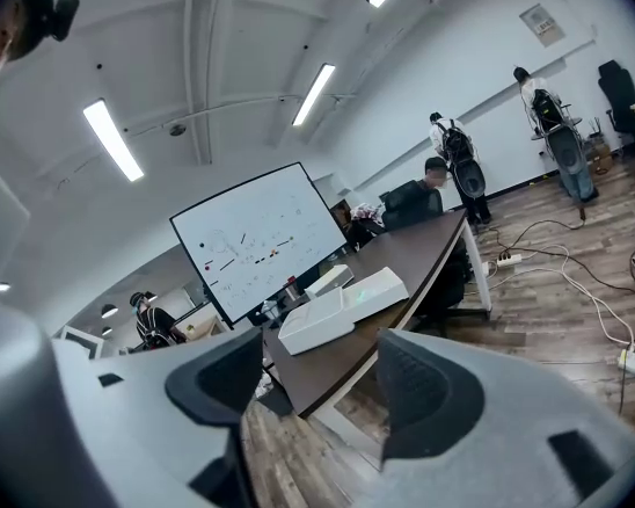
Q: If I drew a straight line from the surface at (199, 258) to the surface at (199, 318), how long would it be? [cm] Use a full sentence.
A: Measured in 3D, the distance from the surface at (199, 258) to the surface at (199, 318) is 221.0 cm.
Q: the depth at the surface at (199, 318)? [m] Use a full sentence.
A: The camera is separated from the surface at (199, 318) by 2.614 m.
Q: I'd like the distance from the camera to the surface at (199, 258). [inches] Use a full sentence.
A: The camera is separated from the surface at (199, 258) by 43.6 in.
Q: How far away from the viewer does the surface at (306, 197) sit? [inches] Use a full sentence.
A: In this image, the depth of the surface at (306, 197) is roughly 59.2 in.
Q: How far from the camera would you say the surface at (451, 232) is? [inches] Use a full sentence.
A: The estimated depth of the surface at (451, 232) from the camera is 27.6 in.
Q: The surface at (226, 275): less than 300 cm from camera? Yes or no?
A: yes
